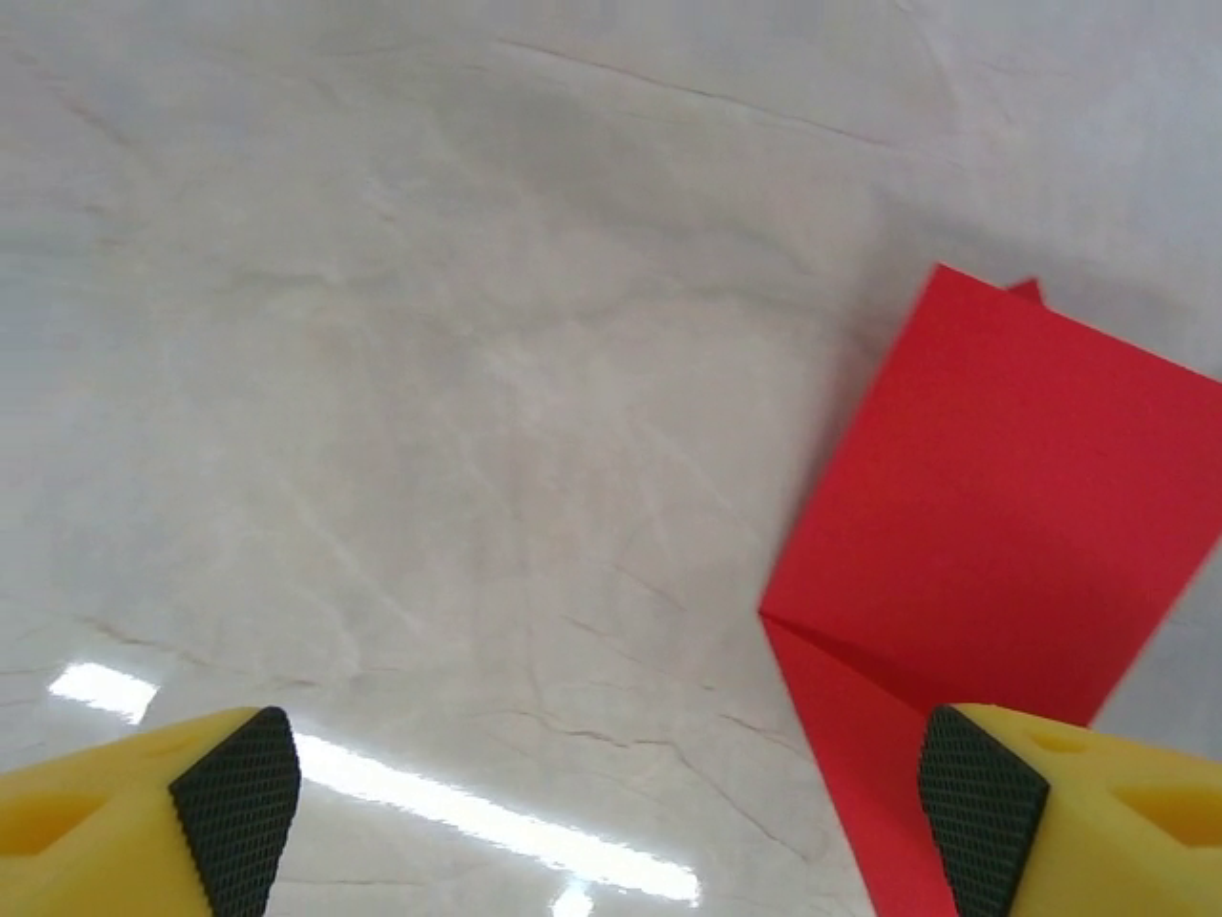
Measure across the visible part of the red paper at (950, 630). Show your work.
Real size ≈ 14.7 cm
Edges: (844, 823), (1113, 339)
Size in the image = √((1113 - 844)² + (823 - 339)²) = 554 px
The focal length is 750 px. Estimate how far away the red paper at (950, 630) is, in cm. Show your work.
Depth = focal length · real size / size in the image = 750 · 14.7 / 554 = 19.9 cm
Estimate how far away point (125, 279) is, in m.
0.152
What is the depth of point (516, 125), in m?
0.167
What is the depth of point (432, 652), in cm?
17.9
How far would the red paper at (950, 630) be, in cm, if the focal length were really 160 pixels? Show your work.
Depth = focal length · real size / size in the image = 160 · 14.7 / 554 = 4.2 cm
